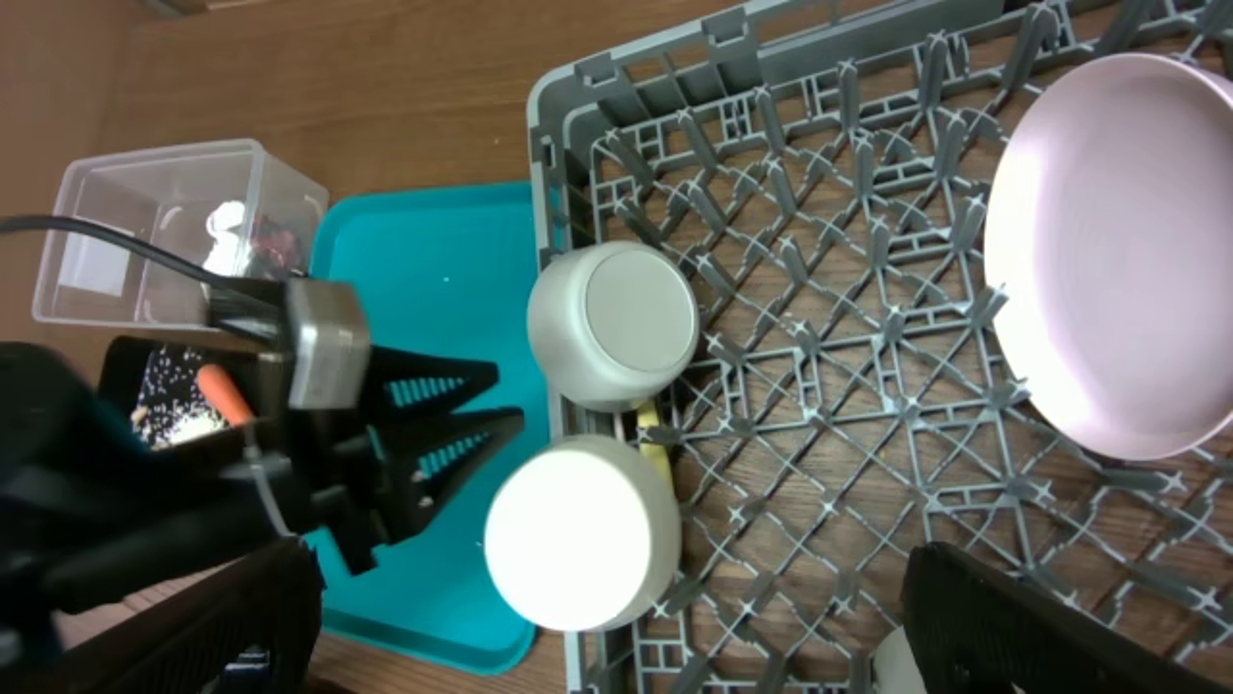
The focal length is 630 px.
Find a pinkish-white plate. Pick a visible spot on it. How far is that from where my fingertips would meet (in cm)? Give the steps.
Where the fingertips would meet: pixel (609, 573), depth ≈ 9.5 cm
Pinkish-white plate: pixel (1110, 203), depth ≈ 31.0 cm
Forward = object depth - fingertip depth = 31.0 - 9.5 = 21.5 cm
Right of the fingertips ≈ 25.1 cm
Down from the fingertips ≈ -10.5 cm
Straight-line distance = √(forward² + right² + down²) = √(21.5² + 25.1² + (-10.5)²) = 34.7 cm
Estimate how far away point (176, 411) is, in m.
0.691
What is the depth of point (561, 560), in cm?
36.0
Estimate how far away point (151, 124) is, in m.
0.824
